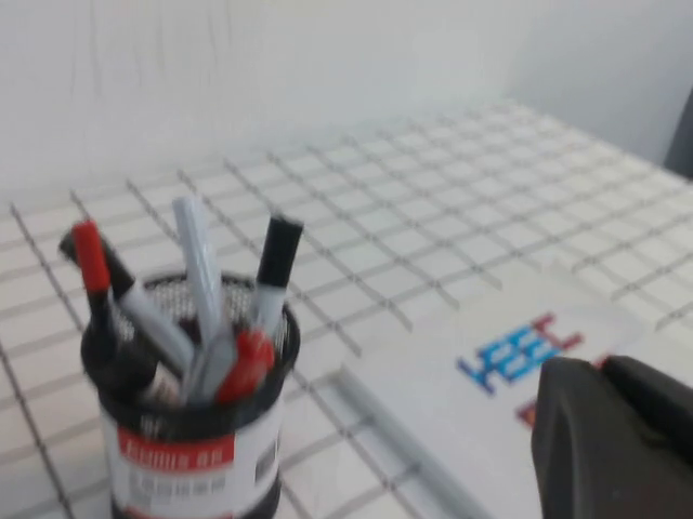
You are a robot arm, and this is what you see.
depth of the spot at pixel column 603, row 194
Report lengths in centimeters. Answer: 65.9 centimetres.
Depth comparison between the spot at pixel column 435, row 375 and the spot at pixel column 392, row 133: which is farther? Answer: The spot at pixel column 392, row 133.
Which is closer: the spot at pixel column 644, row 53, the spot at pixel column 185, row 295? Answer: The spot at pixel column 185, row 295.
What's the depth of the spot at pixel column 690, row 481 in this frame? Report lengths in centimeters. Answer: 8.0 centimetres.
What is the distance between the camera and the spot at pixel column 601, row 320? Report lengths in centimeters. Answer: 47.3 centimetres.
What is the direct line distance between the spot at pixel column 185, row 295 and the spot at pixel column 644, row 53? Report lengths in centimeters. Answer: 92.9 centimetres.
